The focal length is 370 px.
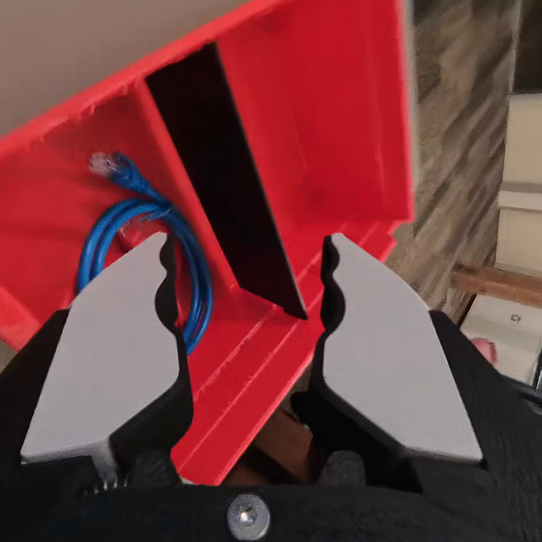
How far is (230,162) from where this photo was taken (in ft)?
0.71

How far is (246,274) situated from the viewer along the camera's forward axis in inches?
11.87

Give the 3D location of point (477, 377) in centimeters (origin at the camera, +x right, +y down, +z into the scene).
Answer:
(4.1, 2.1, 7.8)

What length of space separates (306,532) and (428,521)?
17 millimetres

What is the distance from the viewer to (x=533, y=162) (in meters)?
3.73

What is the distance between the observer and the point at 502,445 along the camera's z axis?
0.07 meters

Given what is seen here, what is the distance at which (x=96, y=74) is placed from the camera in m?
0.21

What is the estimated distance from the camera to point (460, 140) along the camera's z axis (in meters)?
2.79

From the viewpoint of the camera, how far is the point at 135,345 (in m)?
0.08

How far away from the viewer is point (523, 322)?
13.030ft

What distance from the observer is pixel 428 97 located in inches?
87.10

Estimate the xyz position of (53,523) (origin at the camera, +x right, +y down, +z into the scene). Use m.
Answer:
(-0.029, 0.034, 0.049)

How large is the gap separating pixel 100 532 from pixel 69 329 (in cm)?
4.8

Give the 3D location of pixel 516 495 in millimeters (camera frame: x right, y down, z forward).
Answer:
(36, 34, 59)
